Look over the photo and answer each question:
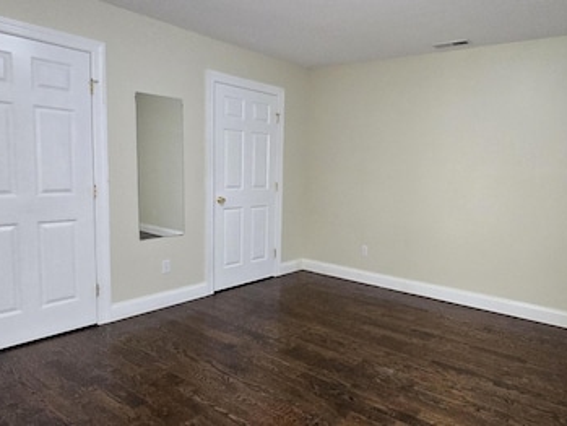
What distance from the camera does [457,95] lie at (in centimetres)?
364

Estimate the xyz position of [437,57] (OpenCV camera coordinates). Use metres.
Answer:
(1.43, -1.44, 3.73)

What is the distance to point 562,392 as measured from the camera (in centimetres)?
218

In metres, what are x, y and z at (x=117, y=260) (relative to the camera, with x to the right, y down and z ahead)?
(-1.24, 0.37, 3.63)

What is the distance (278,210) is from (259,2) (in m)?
2.32

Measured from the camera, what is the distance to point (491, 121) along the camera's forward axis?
342 cm

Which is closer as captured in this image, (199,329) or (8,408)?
(8,408)

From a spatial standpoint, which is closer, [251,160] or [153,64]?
[153,64]

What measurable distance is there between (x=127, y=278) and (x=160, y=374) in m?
1.19

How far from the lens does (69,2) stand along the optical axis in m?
3.19

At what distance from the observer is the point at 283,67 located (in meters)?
4.60

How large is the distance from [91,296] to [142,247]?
50 centimetres

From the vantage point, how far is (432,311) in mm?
3618

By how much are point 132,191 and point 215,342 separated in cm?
138

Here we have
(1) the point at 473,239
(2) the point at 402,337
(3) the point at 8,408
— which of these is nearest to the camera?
(3) the point at 8,408

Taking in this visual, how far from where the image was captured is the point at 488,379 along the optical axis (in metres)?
2.38

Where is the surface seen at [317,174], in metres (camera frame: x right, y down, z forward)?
(0.42, -0.44, 4.93)

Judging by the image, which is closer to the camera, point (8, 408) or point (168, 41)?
point (8, 408)

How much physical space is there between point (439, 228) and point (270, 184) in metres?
1.86

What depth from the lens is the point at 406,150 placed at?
4074mm

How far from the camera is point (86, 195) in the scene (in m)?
3.42

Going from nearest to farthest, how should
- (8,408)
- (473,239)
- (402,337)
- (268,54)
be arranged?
1. (8,408)
2. (402,337)
3. (473,239)
4. (268,54)

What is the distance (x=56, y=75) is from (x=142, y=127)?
66cm
